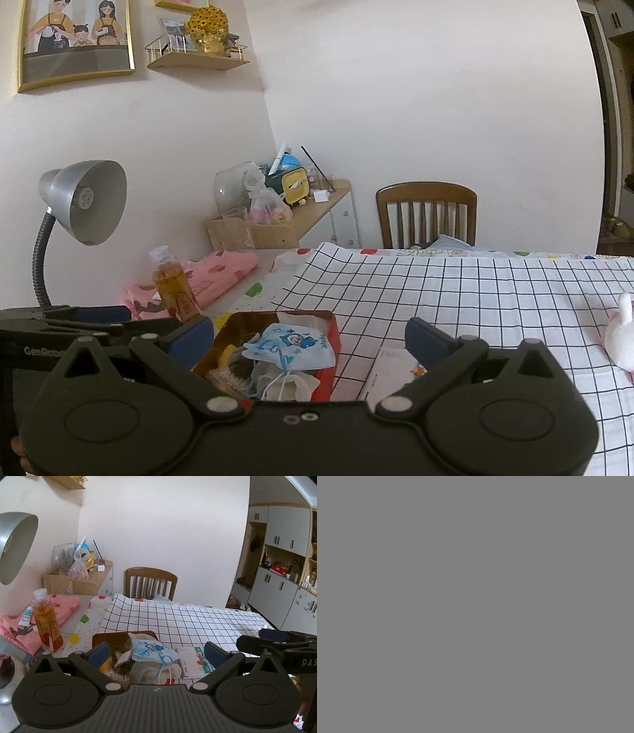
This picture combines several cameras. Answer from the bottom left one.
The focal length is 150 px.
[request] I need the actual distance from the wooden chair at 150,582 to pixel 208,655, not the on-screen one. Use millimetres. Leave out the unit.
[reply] 1250
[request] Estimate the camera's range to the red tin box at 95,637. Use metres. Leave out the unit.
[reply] 0.382
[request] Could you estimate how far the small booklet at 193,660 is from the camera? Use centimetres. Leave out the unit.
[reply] 40.5
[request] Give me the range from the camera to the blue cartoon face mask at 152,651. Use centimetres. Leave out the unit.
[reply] 32.9
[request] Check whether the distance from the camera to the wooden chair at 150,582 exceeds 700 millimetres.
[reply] Yes
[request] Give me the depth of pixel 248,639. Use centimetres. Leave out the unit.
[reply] 13.9
